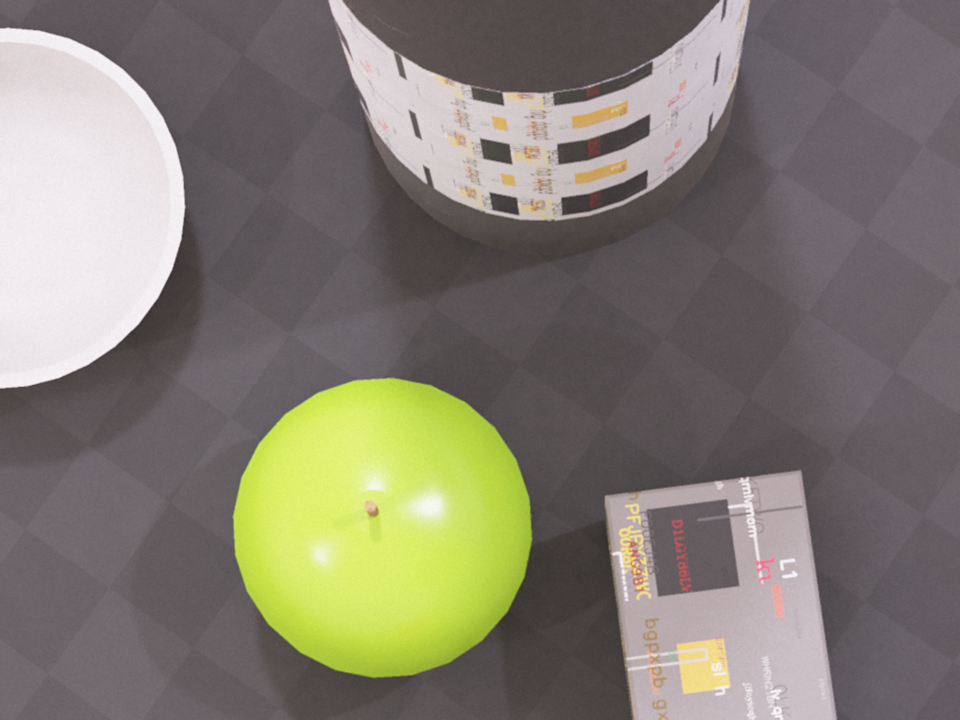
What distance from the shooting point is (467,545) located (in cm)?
70.1

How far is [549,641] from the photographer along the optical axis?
2.465 ft

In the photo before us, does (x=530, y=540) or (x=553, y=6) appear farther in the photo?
(x=530, y=540)

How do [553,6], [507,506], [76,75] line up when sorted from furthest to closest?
[76,75] → [507,506] → [553,6]

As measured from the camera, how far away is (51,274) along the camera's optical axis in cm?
76.6

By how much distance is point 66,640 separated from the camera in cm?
75.6

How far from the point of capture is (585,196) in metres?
0.71

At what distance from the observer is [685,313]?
762mm

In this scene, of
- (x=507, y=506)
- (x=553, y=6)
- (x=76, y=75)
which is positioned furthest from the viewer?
(x=76, y=75)

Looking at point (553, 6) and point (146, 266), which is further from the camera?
point (146, 266)

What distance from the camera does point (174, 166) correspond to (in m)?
0.74

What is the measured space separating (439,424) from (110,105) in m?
0.12

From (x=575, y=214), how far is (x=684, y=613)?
90mm

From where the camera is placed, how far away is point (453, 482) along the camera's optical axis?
70.2 centimetres

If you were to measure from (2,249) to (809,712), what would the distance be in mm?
217

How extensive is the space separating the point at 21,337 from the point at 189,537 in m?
0.06

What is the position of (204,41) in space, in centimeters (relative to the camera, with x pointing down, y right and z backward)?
(-7.5, -6.5, -77.8)

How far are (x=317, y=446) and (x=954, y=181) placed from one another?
0.549ft

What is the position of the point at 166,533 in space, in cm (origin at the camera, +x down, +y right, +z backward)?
(4.0, -7.2, -75.9)

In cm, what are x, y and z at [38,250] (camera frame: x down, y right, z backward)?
(-2.5, -10.2, -76.7)

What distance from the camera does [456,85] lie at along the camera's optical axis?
616mm

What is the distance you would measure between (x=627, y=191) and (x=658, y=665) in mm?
102
